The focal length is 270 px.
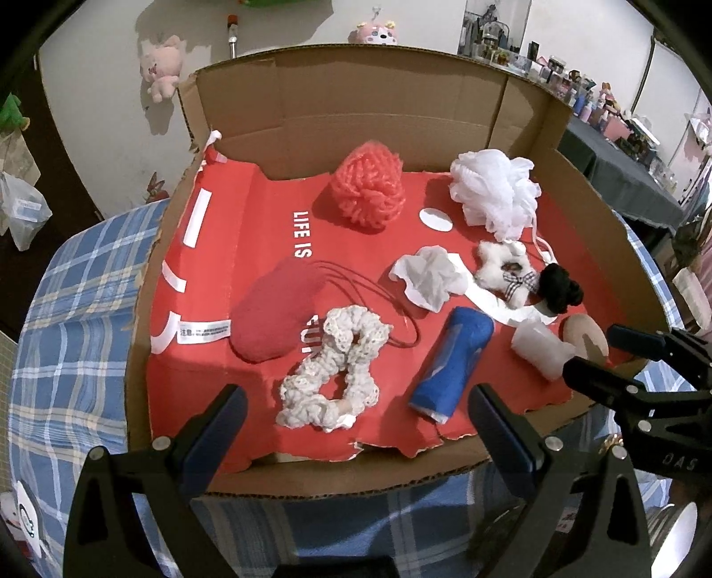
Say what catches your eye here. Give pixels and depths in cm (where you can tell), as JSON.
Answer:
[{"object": "cardboard box", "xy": [142, 364], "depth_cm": 9.7}, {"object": "red pouch", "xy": [272, 316], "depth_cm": 14.6}, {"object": "coral yarn ball", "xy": [367, 189], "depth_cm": 18.6}, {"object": "blue roll", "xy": [454, 359], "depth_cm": 14.7}, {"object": "white lace scrunchie", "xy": [338, 369]}]

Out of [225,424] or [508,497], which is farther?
[508,497]

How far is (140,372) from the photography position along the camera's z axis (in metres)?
0.094

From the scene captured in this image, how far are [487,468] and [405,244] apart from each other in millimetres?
172

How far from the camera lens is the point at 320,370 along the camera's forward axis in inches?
5.49

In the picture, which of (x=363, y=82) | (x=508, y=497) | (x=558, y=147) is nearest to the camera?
(x=508, y=497)

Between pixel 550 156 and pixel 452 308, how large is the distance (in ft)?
0.757

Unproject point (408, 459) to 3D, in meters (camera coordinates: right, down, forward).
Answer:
(0.025, 0.074, 0.118)

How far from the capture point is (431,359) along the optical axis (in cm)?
16.3

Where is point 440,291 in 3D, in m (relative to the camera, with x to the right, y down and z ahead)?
(0.054, -0.011, 0.171)

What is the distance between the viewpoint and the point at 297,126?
20.2cm

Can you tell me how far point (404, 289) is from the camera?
188 mm

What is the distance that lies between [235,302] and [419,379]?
0.122m

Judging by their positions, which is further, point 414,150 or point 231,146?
point 414,150

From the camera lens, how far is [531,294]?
194 mm

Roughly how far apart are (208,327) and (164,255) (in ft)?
0.169

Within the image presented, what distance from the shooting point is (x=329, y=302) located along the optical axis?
0.597 ft

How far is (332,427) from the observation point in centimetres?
12.2
